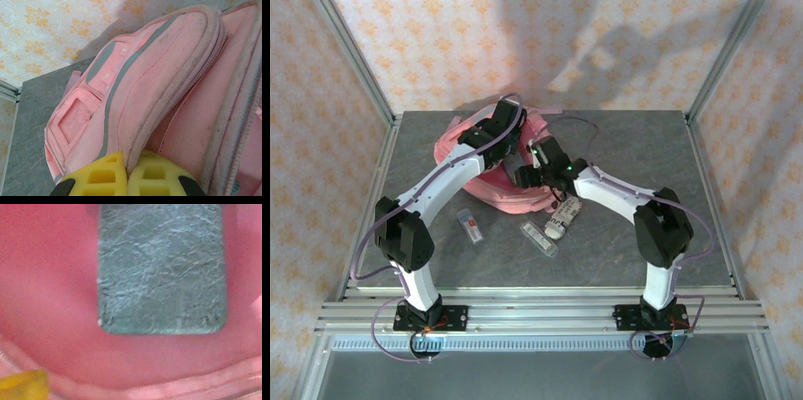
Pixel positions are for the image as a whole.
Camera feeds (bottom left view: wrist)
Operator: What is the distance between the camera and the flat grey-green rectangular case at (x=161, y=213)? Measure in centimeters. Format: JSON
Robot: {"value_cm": 15.0}
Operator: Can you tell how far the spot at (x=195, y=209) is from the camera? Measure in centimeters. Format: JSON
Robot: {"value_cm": 14.5}
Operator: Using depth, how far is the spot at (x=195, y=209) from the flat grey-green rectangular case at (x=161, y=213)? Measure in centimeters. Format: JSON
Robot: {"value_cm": 1.7}
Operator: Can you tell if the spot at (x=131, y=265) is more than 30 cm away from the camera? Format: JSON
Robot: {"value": false}
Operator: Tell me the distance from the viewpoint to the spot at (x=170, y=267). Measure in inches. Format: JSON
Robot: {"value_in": 5.7}
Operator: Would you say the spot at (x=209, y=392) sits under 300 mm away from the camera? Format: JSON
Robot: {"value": true}
